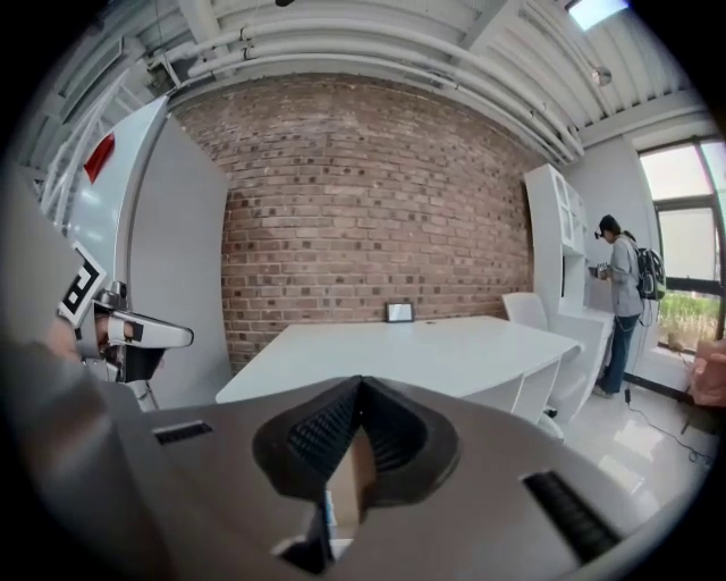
<question>Locate a desk and estimate the distance from the camera (mm).</question>
<answer>x=432, y=346, 591 millimetres</answer>
<question>What's the distance from my viewpoint to point x=312, y=143? [mm]</question>
<answer>Estimated at 763 millimetres.</answer>
